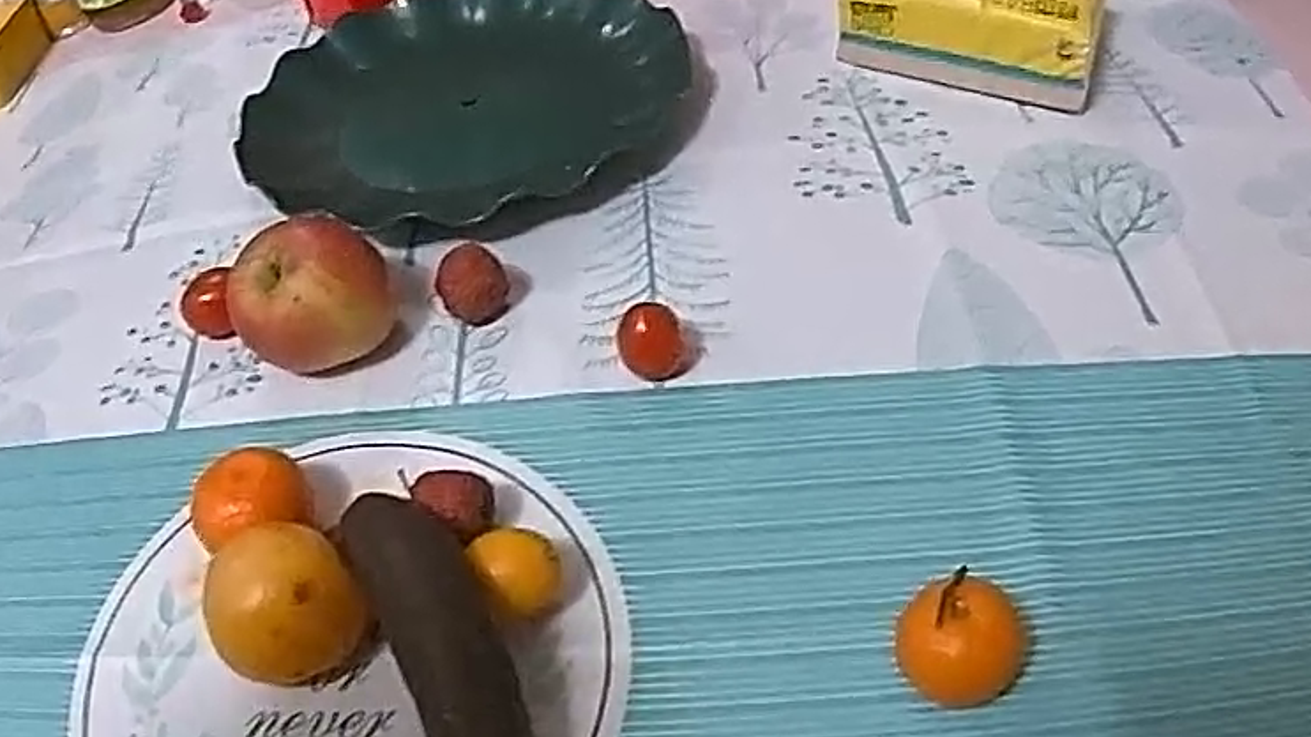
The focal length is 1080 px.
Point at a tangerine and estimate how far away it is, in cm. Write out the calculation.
Position in the image: (251, 499)
Edges: (189, 511), (305, 478)
Apparent span = sqrt((305 - 189)**2 + (511 - 478)**2) = 121 px
True span ~ 4.5 cm
Distance = focal length * true span / apparent span = 1080 * 4.5 / 121 = 40.2 cm
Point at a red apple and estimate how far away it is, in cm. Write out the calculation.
Position in the image: (310, 294)
Edges: (257, 234), (369, 362)
Apparent span = sqrt((369 - 257)**2 + (362 - 234)**2) = 170 px
True span ~ 7.1 cm
Distance = focal length * true span / apparent span = 1080 * 7.1 / 170 = 45.1 cm
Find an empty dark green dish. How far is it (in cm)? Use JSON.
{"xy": [465, 106], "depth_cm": 55.7}
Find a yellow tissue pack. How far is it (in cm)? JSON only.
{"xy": [967, 6], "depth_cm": 48.2}
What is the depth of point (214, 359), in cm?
47.1
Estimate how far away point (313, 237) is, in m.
0.419
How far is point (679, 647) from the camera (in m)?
0.352
